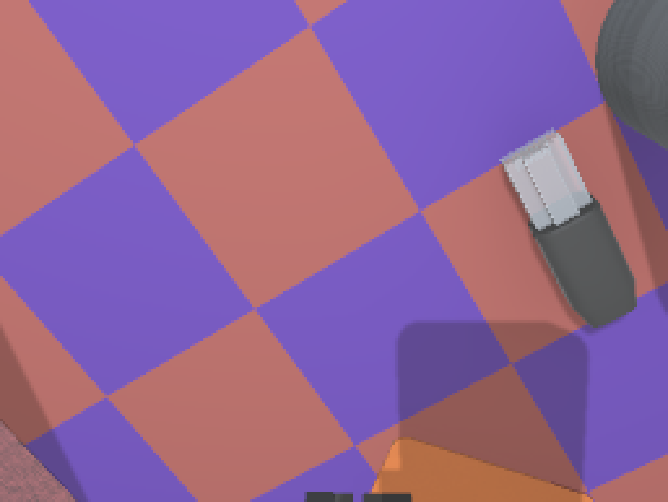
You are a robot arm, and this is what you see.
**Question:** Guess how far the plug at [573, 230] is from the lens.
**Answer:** 6.0 in

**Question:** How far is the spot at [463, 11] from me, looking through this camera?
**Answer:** 6.1 in

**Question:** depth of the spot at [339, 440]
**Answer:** 7.3 in

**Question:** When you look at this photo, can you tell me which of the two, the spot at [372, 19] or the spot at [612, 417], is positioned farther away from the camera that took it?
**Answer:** the spot at [612, 417]

